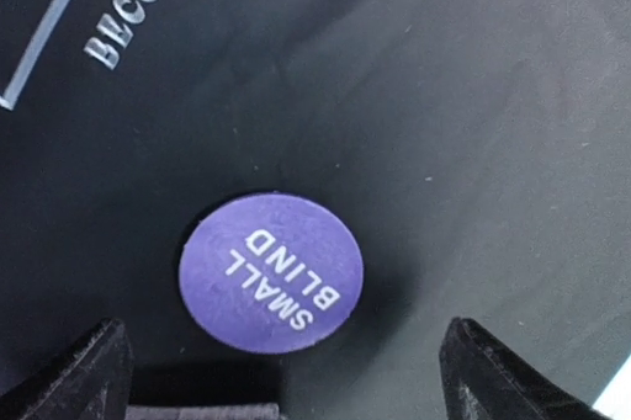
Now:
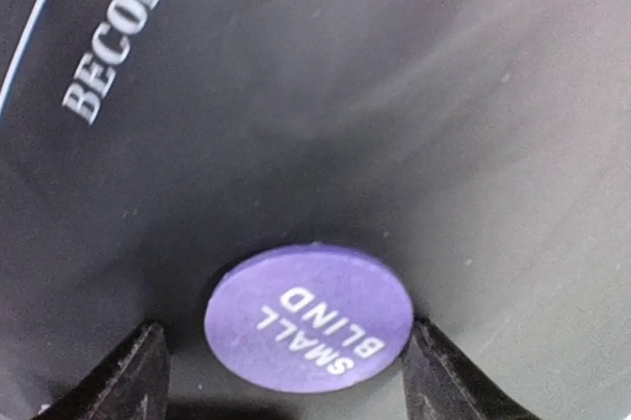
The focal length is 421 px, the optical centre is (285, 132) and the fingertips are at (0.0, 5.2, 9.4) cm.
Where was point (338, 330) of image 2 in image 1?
[297, 277]
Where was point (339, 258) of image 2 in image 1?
[295, 199]
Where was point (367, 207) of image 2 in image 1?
[317, 149]
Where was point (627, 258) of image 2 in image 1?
[559, 199]
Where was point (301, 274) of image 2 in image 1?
[263, 215]
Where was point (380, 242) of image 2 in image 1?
[330, 182]
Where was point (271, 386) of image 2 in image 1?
[239, 345]
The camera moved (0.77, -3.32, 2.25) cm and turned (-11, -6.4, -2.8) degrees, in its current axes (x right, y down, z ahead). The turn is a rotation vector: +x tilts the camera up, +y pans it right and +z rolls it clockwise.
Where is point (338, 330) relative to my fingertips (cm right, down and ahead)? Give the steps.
Same point in image 1: (297, 277)
Lens distortion: too large to triangulate
Depth ≈ 8.5 cm
Right of the camera ≈ 1.2 cm
Down from the camera ≈ 4.4 cm
Offset = (right, down, depth) - fingertips = (1.2, 4.4, 8.5) - (0.0, 5.2, 9.4) = (1.2, -0.8, -0.9) cm
Between the fingers? maybe
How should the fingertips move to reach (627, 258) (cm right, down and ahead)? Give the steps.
Same point in image 1: (559, 199)
Lens distortion: too large to triangulate
Depth ≈ 8.3 cm
Right of the camera ≈ 9.1 cm
Down from the camera ≈ 3.3 cm
Offset = (right, down, depth) - fingertips = (9.1, 3.3, 8.3) - (0.0, 5.2, 9.4) = (9.1, -1.9, -1.1) cm
Between the fingers? no
